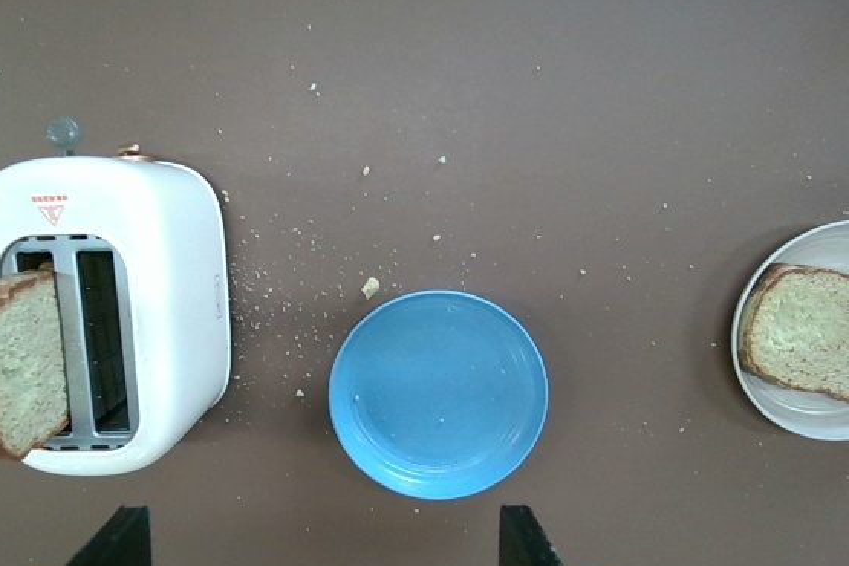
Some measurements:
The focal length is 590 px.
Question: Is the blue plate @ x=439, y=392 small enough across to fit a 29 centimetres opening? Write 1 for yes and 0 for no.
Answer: 1

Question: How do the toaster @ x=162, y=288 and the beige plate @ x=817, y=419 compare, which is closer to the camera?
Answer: The toaster

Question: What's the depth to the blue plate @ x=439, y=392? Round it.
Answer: About 55 centimetres

